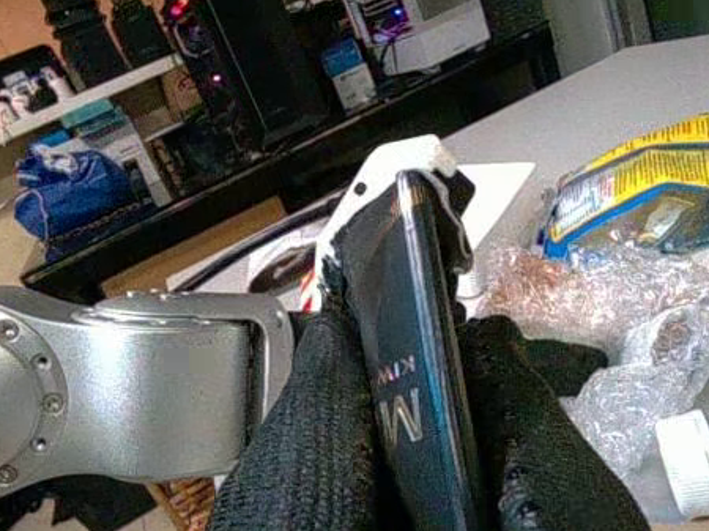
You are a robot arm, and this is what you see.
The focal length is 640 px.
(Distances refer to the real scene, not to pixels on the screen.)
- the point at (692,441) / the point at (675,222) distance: 189 mm
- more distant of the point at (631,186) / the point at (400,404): the point at (631,186)
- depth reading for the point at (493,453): 64 mm
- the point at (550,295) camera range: 285 mm
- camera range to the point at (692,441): 184 mm
